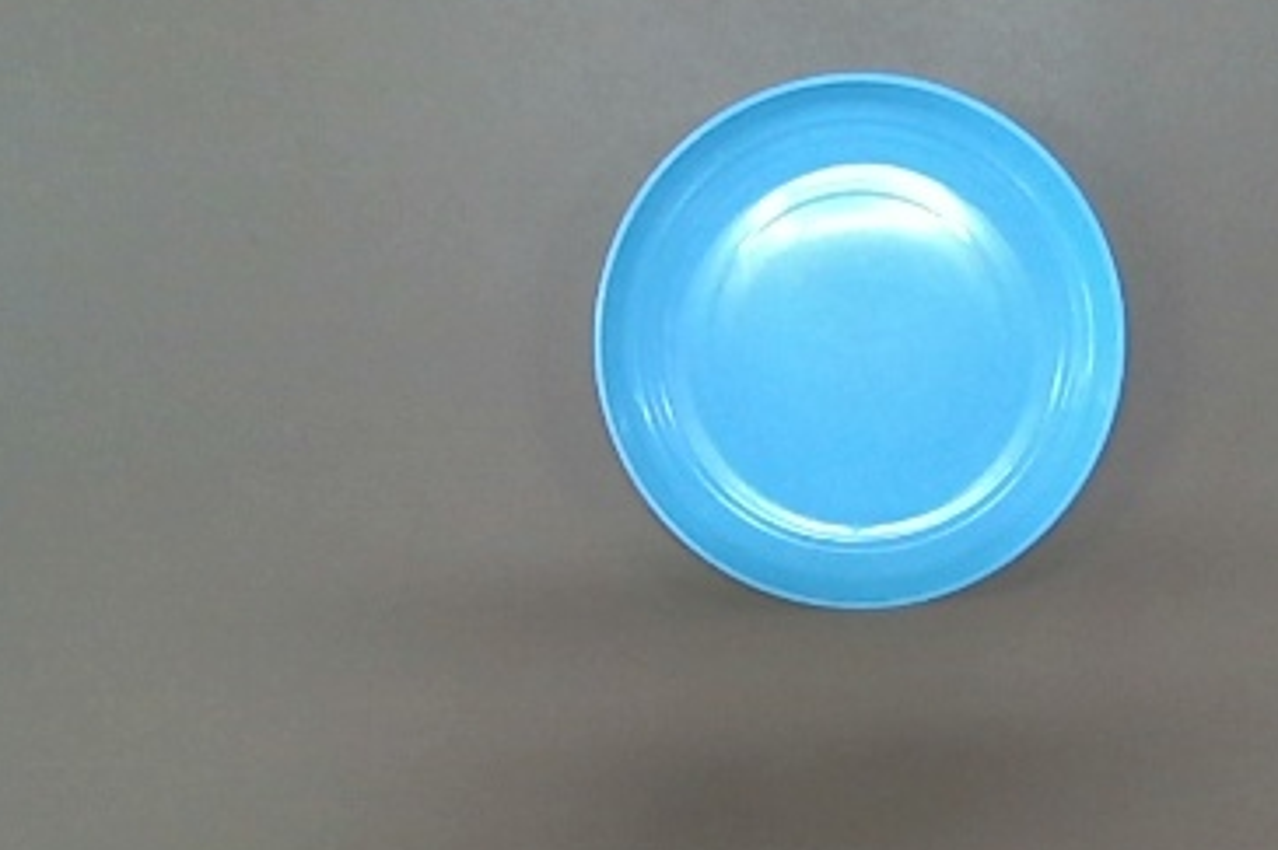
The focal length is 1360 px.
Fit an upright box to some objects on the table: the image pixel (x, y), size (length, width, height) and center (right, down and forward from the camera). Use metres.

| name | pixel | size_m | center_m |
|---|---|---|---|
| blue plate | [859, 337] | [0.193, 0.192, 0.019] | [0.084, -0.030, 0.519] |

